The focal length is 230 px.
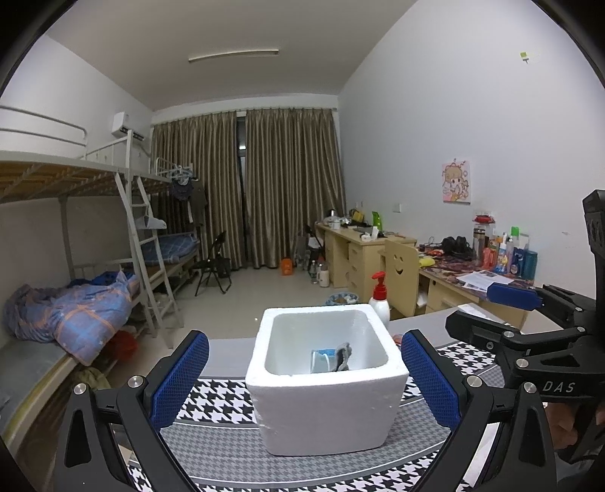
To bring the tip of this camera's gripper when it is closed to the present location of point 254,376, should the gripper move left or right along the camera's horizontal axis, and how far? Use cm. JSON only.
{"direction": "left", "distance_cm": 5.1}

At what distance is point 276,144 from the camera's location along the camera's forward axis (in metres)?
3.484

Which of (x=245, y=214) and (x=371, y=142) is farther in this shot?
(x=245, y=214)

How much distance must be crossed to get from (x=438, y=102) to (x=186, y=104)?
3937 mm

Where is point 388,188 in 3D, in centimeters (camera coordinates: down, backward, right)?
(-84.2, -240.9, 94.2)

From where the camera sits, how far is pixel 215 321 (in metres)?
2.124

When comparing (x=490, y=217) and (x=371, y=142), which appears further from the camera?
(x=371, y=142)

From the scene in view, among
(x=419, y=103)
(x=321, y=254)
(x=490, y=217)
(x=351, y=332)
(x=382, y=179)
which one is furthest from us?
(x=321, y=254)

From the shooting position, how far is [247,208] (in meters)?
3.671

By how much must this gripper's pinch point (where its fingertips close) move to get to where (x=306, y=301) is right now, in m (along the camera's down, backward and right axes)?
(0.389, -2.438, 0.024)

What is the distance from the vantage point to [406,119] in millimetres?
1785

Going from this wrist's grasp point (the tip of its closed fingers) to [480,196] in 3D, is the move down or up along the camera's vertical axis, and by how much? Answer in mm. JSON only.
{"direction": "up", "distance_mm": 472}

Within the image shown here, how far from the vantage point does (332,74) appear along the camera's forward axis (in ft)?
8.873

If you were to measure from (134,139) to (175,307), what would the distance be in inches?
113.44

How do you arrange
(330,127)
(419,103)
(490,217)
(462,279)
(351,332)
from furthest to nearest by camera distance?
(330,127), (419,103), (490,217), (462,279), (351,332)

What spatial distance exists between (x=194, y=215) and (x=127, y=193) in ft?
5.902

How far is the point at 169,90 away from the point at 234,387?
413.2cm

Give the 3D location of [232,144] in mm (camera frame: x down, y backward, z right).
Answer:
(-1977, -3363, -1191)

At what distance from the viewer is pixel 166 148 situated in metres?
3.158

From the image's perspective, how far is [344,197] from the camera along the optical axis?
3.845 meters

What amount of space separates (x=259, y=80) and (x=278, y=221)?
2.430m

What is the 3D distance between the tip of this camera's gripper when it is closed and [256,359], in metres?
0.150

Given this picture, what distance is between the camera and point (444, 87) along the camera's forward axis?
3.795ft

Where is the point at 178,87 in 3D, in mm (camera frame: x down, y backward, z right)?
(-2750, -2445, -1967)

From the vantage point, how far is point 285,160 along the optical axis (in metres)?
3.574

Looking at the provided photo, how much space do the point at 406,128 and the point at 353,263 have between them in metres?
1.447

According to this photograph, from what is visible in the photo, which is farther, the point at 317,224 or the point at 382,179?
the point at 317,224
